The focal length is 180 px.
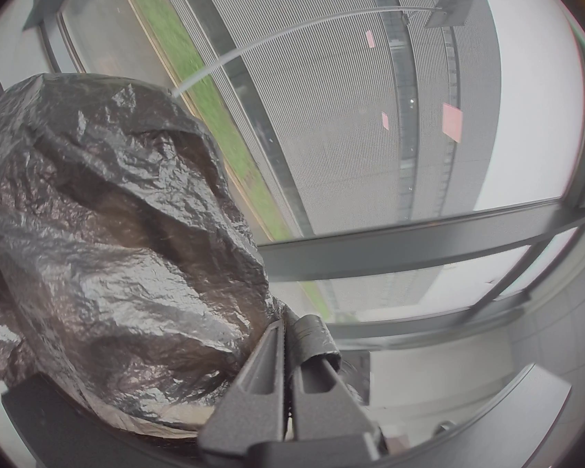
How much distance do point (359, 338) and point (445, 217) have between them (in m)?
1.57

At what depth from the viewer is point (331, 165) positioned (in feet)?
1.65

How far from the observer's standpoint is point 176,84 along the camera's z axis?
0.34 m

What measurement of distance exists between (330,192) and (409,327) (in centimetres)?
174.6

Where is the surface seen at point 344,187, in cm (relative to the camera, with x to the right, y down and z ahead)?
(16.7, -15.0, 55.5)

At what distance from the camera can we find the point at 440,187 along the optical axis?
544mm

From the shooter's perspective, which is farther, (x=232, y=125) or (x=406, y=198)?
(x=406, y=198)

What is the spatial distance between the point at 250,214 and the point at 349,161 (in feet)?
1.37

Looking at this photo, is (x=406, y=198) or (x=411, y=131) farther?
(x=406, y=198)

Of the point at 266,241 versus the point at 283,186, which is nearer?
the point at 283,186

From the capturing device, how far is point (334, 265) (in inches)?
25.01

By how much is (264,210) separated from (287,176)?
18.2 cm

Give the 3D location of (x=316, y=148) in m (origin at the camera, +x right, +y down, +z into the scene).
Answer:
(0.068, -0.237, 0.467)

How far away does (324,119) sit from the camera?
15.78 inches

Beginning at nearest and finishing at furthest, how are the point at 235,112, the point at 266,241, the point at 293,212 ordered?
the point at 235,112 → the point at 293,212 → the point at 266,241

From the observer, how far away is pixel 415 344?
5.283 feet

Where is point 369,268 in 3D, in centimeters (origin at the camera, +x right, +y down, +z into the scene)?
(26.4, 11.7, 58.5)

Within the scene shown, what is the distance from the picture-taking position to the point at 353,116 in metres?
0.38

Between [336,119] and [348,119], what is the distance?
3.0cm

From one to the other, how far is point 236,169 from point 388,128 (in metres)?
0.46

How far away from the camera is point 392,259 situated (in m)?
0.57

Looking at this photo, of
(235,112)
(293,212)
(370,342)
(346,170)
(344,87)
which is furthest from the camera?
(370,342)

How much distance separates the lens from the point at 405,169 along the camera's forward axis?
18.98 inches
